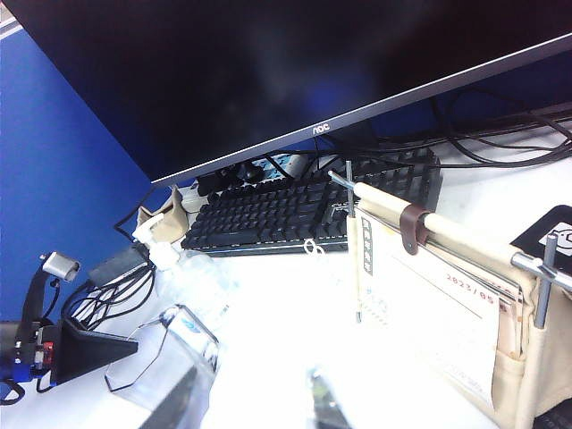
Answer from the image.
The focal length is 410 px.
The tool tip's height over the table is 0.281 metres.
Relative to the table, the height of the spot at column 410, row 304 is 0.071 metres.
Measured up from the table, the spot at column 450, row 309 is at 0.094 metres.
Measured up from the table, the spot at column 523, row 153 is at 0.000 metres.
